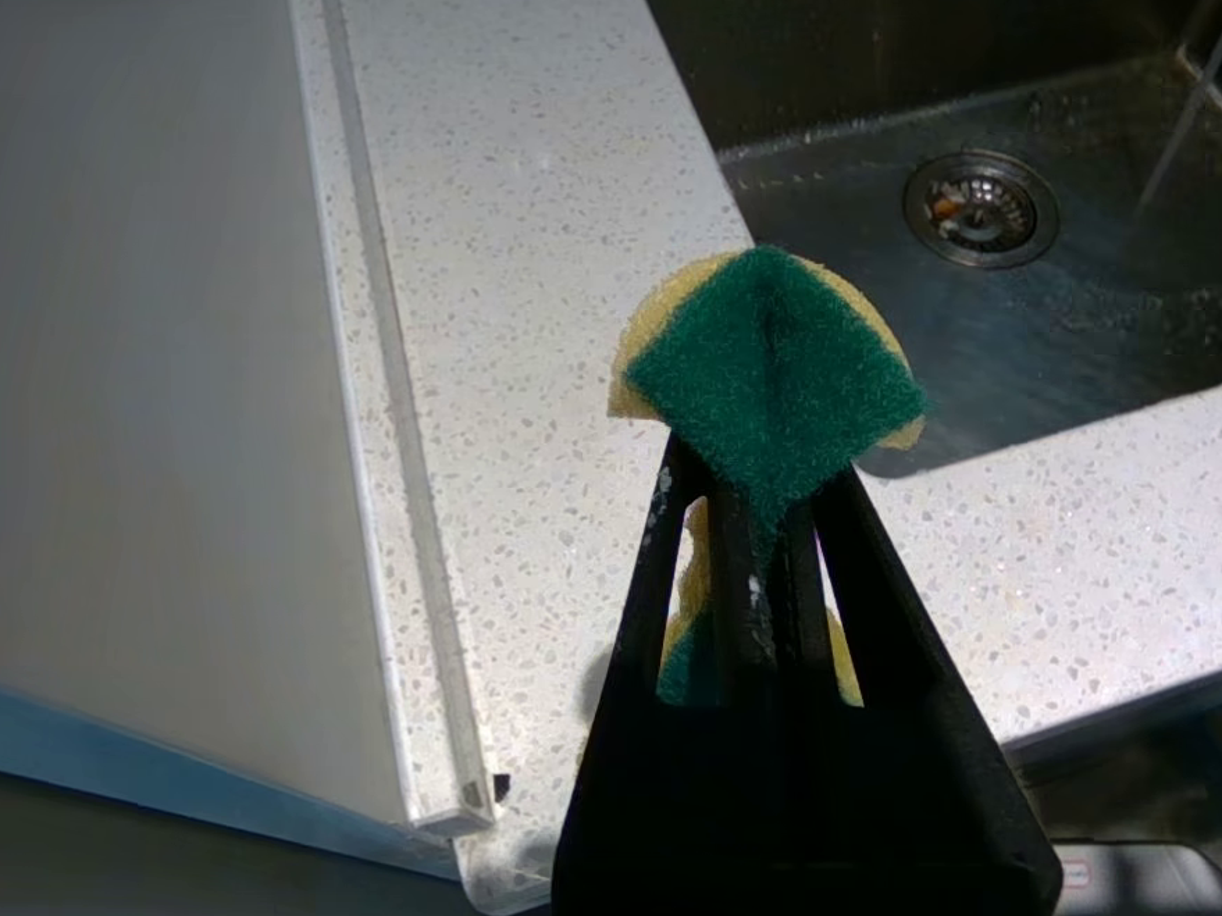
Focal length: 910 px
**Question:** After spinning the image half a turn, is the round metal drain strainer at (983,216) on the right-hand side?
**Answer:** no

**Question:** Which way should the gripper drift, left or right, to bump into the round metal drain strainer at (983,216)?
**Answer:** right

